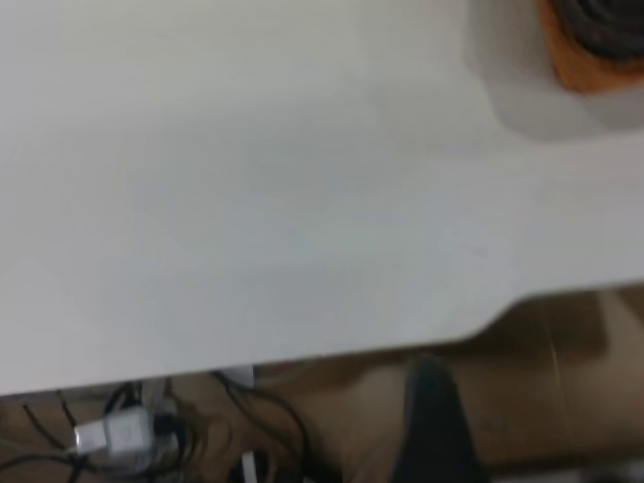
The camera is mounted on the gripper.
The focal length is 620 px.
depth of the white plug at [118, 435] Approx. 111.8 cm
Work out how far the white plug at [118, 435] is from point [9, 380]. Approx. 73.9 cm
Give the 3D distance separating point [385, 87] and point [572, 77]. Approx. 13.3 cm
